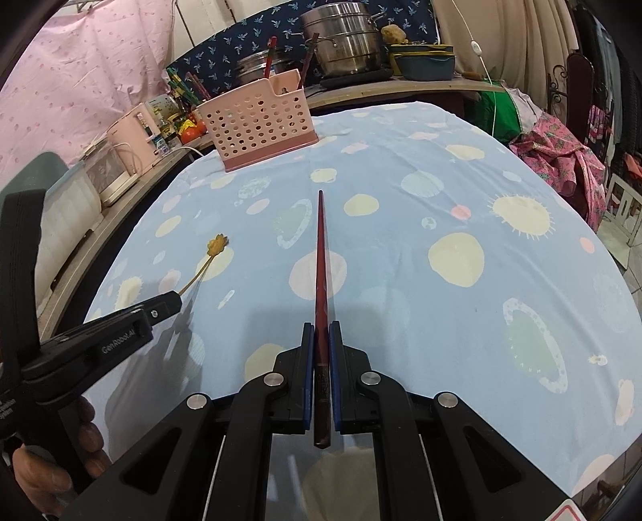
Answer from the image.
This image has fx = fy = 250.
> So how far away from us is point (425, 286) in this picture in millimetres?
I'd say 156mm.
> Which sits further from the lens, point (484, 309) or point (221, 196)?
Probably point (221, 196).
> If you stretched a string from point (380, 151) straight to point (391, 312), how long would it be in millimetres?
Somewhere around 242mm.
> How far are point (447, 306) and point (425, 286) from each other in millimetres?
Roughly 21mm.
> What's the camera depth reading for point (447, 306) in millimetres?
143mm or so.
